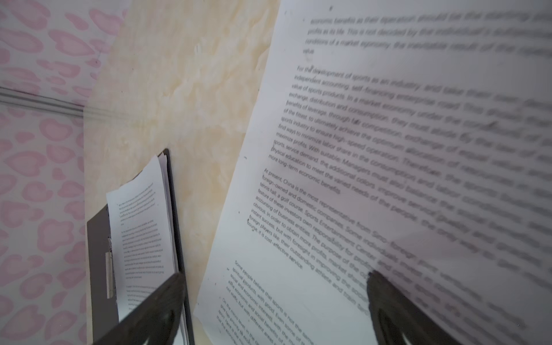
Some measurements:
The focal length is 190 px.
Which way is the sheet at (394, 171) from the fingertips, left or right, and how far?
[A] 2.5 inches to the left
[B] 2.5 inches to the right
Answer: B
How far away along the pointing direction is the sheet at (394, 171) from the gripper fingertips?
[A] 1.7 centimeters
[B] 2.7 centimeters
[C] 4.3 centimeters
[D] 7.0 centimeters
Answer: B
